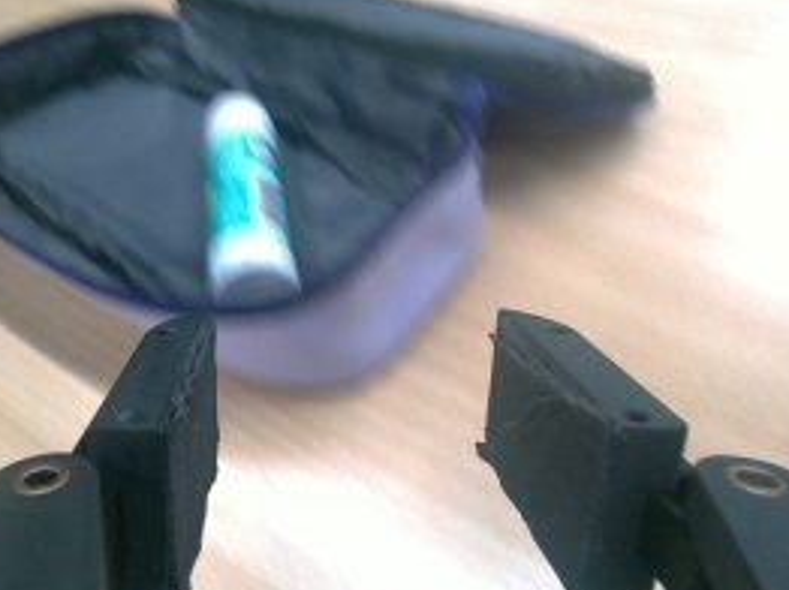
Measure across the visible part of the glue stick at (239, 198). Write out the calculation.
Physical span ≈ 2.5 cm
Edges: (208, 204), (282, 191)
Span in pixels = √((282 − 208)² + (204 − 191)²) = 75 px
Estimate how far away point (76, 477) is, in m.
0.067
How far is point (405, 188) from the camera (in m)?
0.236
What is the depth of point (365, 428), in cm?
18.1
